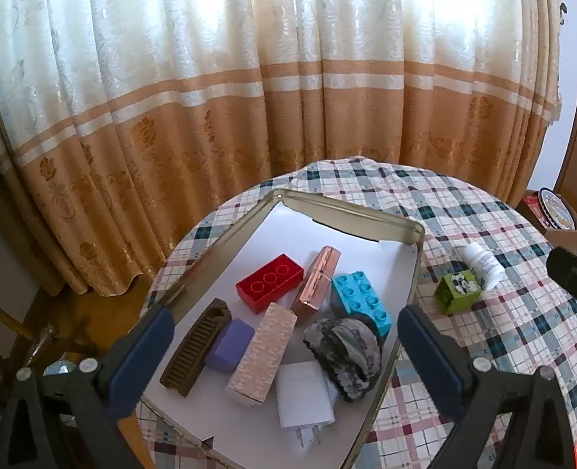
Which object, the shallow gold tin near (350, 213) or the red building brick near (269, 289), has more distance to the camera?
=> Between the shallow gold tin near (350, 213) and the red building brick near (269, 289), the one lying at greater depth is the shallow gold tin.
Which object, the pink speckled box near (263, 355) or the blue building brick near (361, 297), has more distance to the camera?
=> Between the pink speckled box near (263, 355) and the blue building brick near (361, 297), the one lying at greater depth is the blue building brick.
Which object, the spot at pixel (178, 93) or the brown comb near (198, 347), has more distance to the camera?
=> Between the spot at pixel (178, 93) and the brown comb near (198, 347), the one lying at greater depth is the spot at pixel (178, 93).
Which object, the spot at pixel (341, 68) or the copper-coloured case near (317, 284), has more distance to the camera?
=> Between the spot at pixel (341, 68) and the copper-coloured case near (317, 284), the one lying at greater depth is the spot at pixel (341, 68).
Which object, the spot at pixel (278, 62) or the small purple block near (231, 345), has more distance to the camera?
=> Between the spot at pixel (278, 62) and the small purple block near (231, 345), the one lying at greater depth is the spot at pixel (278, 62).
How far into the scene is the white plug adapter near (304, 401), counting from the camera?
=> The camera sees the white plug adapter near (304, 401) at a depth of 16.7 centimetres.
